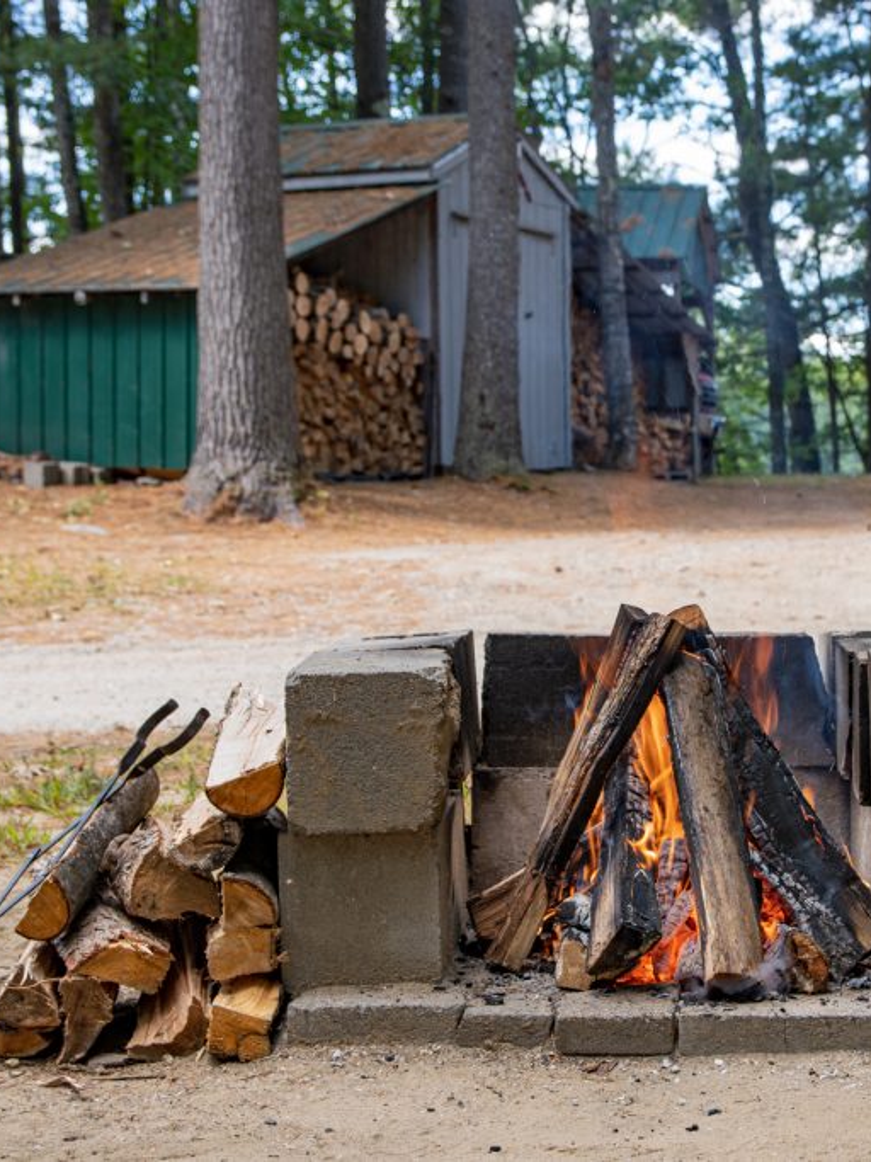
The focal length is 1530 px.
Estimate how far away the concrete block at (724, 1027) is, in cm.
320.7
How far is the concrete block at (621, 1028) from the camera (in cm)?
320.9
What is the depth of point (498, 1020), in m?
3.242
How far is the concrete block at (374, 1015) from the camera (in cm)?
326.6
